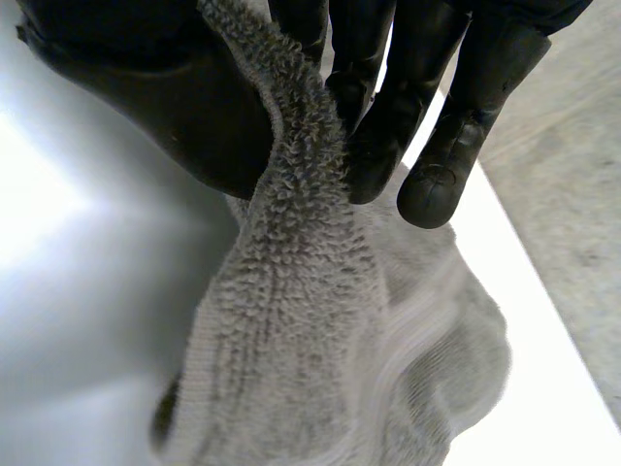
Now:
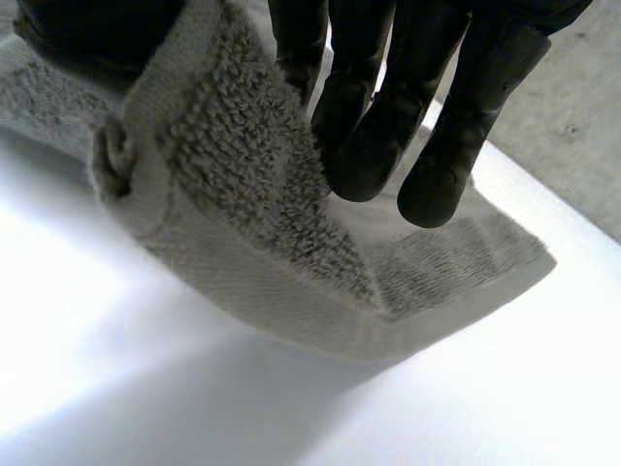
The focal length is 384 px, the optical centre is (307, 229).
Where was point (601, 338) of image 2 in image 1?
[540, 452]
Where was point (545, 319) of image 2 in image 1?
[502, 422]
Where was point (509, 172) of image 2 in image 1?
[522, 269]
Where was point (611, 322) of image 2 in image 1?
[553, 441]
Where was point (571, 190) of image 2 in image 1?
[566, 306]
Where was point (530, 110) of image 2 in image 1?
[563, 221]
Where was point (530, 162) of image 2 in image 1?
[542, 266]
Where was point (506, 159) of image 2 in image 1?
[524, 255]
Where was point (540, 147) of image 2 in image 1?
[558, 257]
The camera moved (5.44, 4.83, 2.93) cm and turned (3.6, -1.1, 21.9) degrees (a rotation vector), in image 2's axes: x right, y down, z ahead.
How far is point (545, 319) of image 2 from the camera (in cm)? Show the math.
Same point in image 1: (502, 422)
Lens distortion: small
With the camera's turn undone = (502, 422) rotated by (-3.6, 1.1, -21.9) degrees = (582, 362)
Shift in y = 362 - 319 = 43 px
Pixels from centre = 362 - 229 = 133 px
Depth = (focal length · move down - pixels from centre · move ahead) / shift = (384 · 4.83 - 133 · 2.93) / 43 = (1854.72 - 389.69) / 43 = 1465.03 / 43 = 34.1 cm
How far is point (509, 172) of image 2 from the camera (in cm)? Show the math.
Same point in image 1: (522, 269)
Lens distortion: small
With the camera's turn undone = (522, 269) rotated by (-3.6, 1.1, -21.9) degrees = (536, 208)
Shift in y = 208 - 172 = 36 px
Pixels from centre = 208 - 229 = -21 px
Depth = (focal length · move down - pixels from centre · move ahead) / shift = (384 · 4.83 - (-21) · 2.93) / 36 = (1854.72 - (-61.53)) / 36 = 1916.25 / 36 = 53.2 cm
